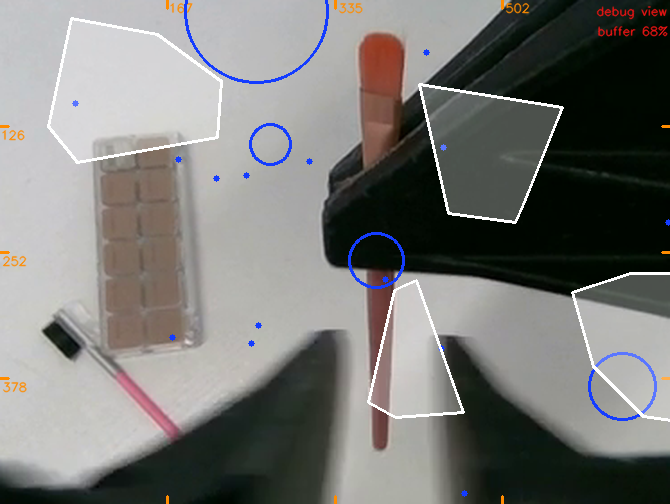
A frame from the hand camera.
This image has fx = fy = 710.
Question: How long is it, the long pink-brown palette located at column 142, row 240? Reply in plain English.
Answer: It measures roughly 0.126 metres.

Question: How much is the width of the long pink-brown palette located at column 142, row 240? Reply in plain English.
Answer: Around 0.053 metres across.

